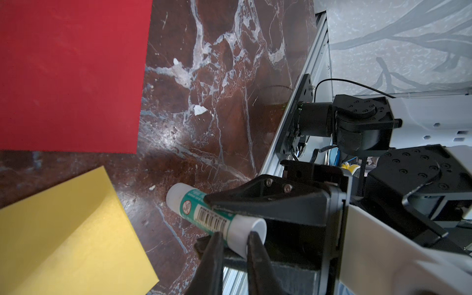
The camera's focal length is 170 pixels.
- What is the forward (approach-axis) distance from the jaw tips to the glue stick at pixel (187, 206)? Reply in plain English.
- The glue stick at pixel (187, 206) is 1.3 in ahead.
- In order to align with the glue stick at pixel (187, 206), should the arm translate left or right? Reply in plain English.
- I'd say left.
